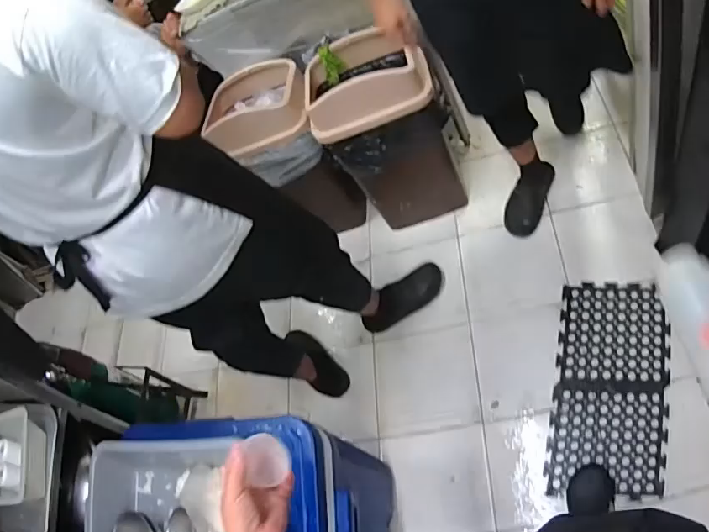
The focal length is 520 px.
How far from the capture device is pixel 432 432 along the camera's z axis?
127.9cm

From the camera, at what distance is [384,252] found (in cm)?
163.4

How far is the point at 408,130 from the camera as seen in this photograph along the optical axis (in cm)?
127.4

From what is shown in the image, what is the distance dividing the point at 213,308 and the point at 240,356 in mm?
125

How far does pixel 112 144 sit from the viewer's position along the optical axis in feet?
2.17

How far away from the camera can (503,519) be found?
110.3 cm

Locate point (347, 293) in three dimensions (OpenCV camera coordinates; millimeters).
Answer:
(-17, 64, 1208)

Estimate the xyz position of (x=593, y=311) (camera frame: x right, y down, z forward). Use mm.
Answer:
(610, 122, 1224)

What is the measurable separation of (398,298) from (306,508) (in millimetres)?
670

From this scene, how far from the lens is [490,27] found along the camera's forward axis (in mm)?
948

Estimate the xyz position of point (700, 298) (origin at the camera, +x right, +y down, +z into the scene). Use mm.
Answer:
(342, 36, 430)

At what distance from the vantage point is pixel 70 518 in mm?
1040

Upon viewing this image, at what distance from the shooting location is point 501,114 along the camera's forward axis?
120.0 centimetres

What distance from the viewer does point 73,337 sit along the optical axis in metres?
2.15
